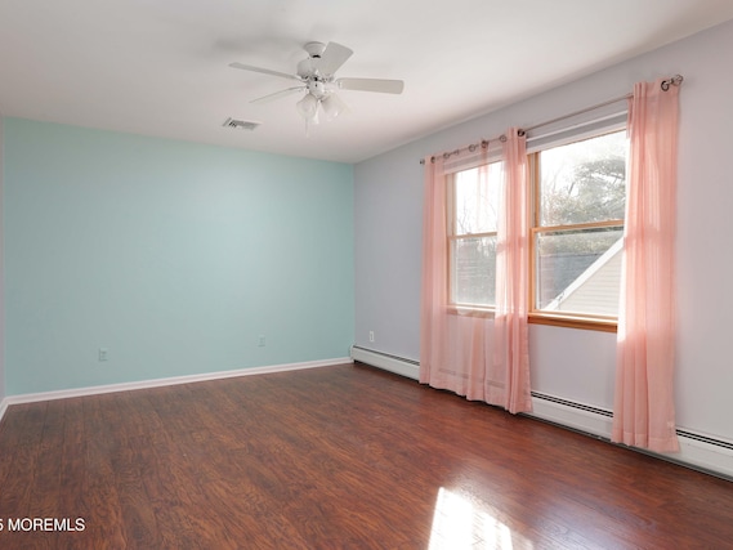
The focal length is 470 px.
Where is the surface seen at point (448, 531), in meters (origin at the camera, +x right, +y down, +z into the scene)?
(0.40, 1.23, 2.24)

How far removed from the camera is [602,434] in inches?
134

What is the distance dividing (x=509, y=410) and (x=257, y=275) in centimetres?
334

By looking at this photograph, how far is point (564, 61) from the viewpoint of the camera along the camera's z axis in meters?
3.30

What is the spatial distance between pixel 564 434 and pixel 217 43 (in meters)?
3.72

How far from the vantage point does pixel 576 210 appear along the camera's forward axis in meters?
3.71

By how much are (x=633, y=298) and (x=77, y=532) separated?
11.4 feet

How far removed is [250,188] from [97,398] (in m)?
2.83

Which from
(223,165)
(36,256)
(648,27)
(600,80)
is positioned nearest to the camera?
(648,27)

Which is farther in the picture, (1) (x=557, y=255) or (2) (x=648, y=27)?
(1) (x=557, y=255)

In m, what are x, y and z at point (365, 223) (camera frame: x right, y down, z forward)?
(-0.02, -0.69, 6.26)

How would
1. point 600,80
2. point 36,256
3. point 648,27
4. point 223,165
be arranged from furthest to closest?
point 223,165 → point 36,256 → point 600,80 → point 648,27

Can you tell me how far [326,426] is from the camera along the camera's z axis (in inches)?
148

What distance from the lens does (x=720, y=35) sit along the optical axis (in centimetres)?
282

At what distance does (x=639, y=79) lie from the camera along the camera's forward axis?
3.23 m

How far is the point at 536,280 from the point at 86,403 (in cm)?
432

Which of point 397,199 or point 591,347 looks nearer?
point 591,347

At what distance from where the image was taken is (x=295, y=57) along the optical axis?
3258 millimetres

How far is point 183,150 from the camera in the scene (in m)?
5.33

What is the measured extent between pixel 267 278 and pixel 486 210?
2.86m

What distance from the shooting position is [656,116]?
309cm

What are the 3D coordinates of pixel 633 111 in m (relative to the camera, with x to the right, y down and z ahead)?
(1.82, -1.12, 3.18)
